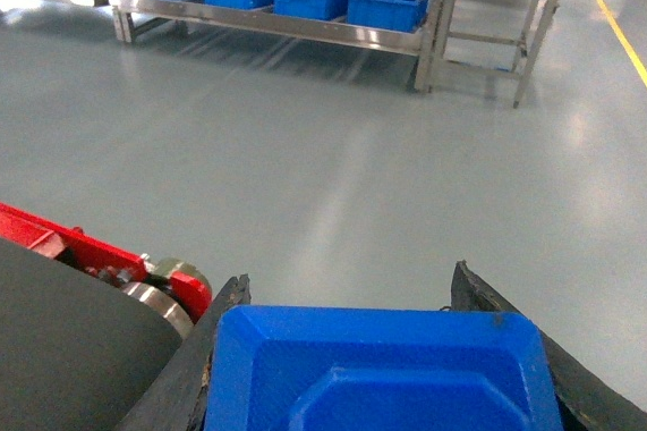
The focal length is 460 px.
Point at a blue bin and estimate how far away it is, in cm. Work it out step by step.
Position in the image: (306, 378)
Edges: (211, 378), (551, 378)
Span in the image = 551 - 211 = 340 px
True span ~ 4.8 cm
Depth = focal length * true span / span in the image = 460 * 4.8 / 340 = 6.5 cm
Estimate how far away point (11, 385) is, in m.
0.317
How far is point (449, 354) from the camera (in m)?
0.067
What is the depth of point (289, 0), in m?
2.467
